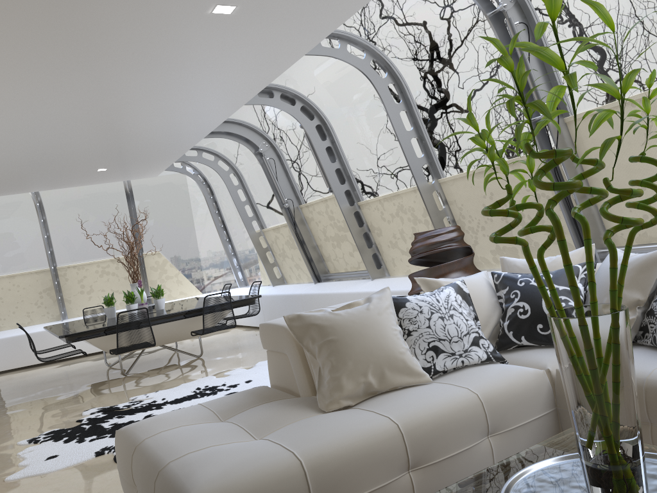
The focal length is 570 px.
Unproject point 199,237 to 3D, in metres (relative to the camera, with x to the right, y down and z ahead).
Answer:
(-2.55, -0.17, 11.30)

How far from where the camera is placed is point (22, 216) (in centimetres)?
1021

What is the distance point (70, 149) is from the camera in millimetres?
6809

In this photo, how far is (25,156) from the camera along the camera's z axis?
6.79m

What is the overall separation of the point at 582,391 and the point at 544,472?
43 centimetres

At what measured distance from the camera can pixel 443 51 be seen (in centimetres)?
519

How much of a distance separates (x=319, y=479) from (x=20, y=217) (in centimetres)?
988

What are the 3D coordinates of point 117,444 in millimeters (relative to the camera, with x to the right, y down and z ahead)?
(-1090, 1024, 2943)

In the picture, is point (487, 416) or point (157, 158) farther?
point (157, 158)

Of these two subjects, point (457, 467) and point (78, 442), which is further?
point (78, 442)

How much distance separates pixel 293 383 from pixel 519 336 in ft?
4.20

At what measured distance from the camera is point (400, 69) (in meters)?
5.70

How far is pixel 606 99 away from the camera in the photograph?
422 centimetres

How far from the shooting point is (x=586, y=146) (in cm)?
443

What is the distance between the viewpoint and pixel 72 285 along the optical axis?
10.7 meters

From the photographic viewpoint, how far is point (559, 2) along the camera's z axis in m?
1.59

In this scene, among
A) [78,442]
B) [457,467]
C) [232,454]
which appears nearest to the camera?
[232,454]

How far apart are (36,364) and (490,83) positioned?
964 centimetres

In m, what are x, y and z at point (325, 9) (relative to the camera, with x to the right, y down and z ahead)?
(-0.02, -1.69, 4.05)

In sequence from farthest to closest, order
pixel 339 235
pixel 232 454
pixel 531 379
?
pixel 339 235, pixel 531 379, pixel 232 454

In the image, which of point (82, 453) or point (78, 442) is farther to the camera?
point (78, 442)

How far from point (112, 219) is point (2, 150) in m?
4.44

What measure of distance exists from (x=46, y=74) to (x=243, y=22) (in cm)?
163
